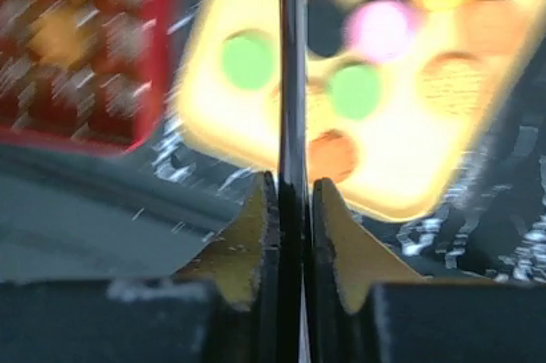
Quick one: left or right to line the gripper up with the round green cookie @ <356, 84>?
right
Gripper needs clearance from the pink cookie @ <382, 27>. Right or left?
left
